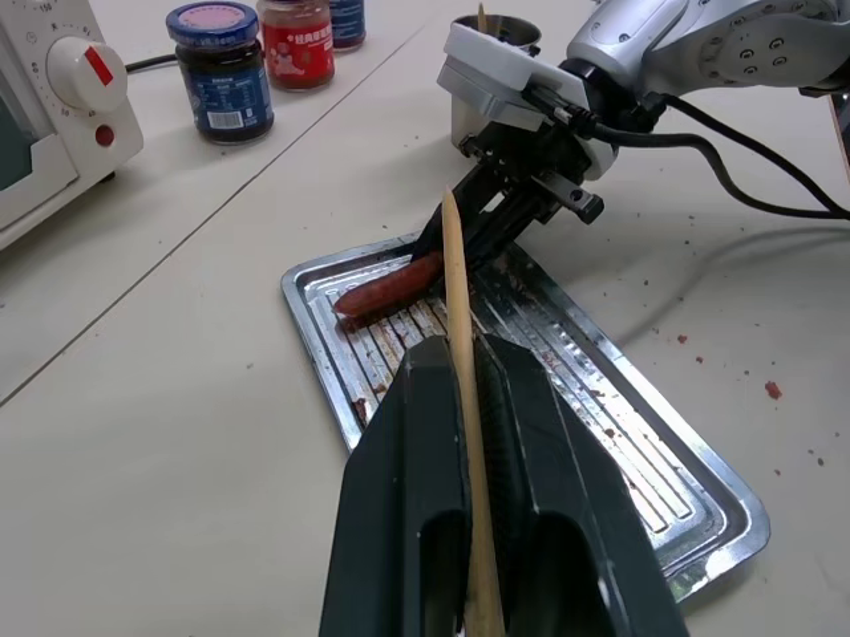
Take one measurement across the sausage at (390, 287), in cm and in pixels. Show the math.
Real size ≈ 1.7 cm
Opposite edges: (385, 275), (399, 305)
Apparent size = √((399 - 385)² + (305 - 275)²) = 33 px
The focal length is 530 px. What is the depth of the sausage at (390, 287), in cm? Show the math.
Distance = focal length · real size / apparent size = 530 · 1.7 / 33 = 27.3 cm
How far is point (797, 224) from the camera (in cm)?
35.3
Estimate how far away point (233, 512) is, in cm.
20.0
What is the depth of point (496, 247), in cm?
29.2
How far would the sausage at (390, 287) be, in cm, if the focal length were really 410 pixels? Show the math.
Distance = focal length · real size / apparent size = 410 · 1.7 / 33 = 21.1 cm
